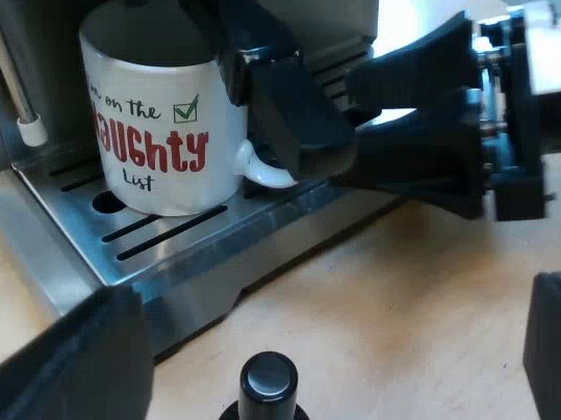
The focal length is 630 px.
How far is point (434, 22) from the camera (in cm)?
66.8
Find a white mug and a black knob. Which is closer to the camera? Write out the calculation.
White mug: pixel (177, 154), depth ≈ 31.3 cm
Black knob: pixel (270, 375), depth ≈ 26.5 cm
Depths: 26.5 < 31.3
Closer: black knob
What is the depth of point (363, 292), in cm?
38.9
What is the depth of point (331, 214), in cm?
37.9
